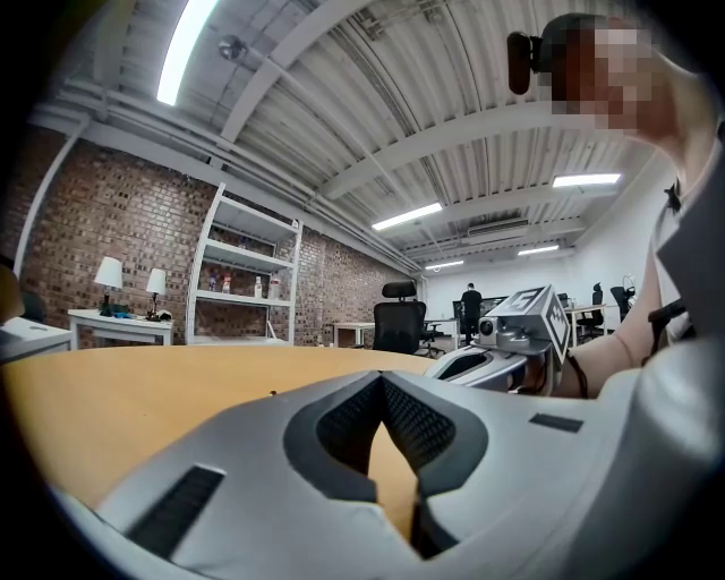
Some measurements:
What's the camera's distance to the surface at (372, 308)?

4.07 meters.

Is the surface at (314, 163) set back farther from the camera than the surface at (510, 274)? Write 1 for yes and 0 for no.

0

Compare the surface at (381, 288) with the surface at (344, 263): which one is closer to the camera?

That's the surface at (344, 263).

How far is the surface at (361, 212) from where the picture was taken?

The surface at (361, 212) sits about 3.32 meters away.

What's the range from the camera to the surface at (291, 369)?

I'd say 0.38 meters.

